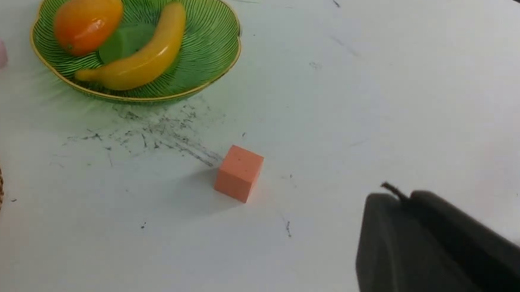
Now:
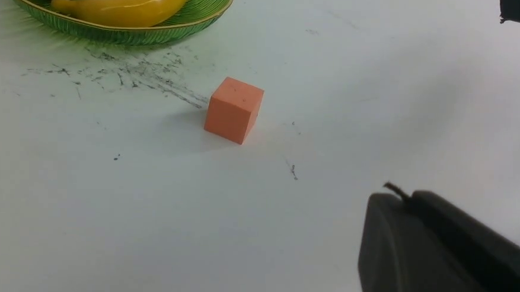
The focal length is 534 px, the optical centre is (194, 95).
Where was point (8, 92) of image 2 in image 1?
[52, 164]
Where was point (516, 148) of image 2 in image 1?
[488, 185]
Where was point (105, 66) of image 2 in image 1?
[131, 127]
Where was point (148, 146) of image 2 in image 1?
[168, 209]
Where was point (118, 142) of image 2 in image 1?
[143, 207]
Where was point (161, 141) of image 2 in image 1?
[178, 202]
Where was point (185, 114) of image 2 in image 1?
[198, 173]
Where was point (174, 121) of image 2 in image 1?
[189, 180]
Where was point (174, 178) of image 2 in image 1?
[188, 241]
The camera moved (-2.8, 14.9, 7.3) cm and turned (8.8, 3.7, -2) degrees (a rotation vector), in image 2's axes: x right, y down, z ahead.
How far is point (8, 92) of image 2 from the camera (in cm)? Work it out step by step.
Same point in image 1: (52, 164)
Lens distortion: small
Corrected for the turn = (52, 164) rotated by (-8.8, -3.7, 2) degrees = (5, 246)
Disparity in y = 246 - 92 = 154 px
Pixels from centre = 246 - 95 = 151 px
Depth = (focal length · move down - pixels from centre · move ahead) / disparity = (534 · 14.9 - 151 · 7.3) / 154 = (7956.6 - 1102.3) / 154 = 6854.3 / 154 = 44.5 cm
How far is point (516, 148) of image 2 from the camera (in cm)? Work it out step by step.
Same point in image 1: (488, 185)
Lens distortion: small
Corrected for the turn = (488, 185) rotated by (-8.8, -3.7, 2) degrees = (450, 278)
Disparity in y = 278 - 148 = 130 px
Pixels from centre = 278 - 95 = 183 px
Depth = (focal length · move down - pixels from centre · move ahead) / disparity = (534 · 14.9 - 183 · 7.3) / 130 = (7956.6 - 1335.9) / 130 = 6620.7 / 130 = 50.9 cm
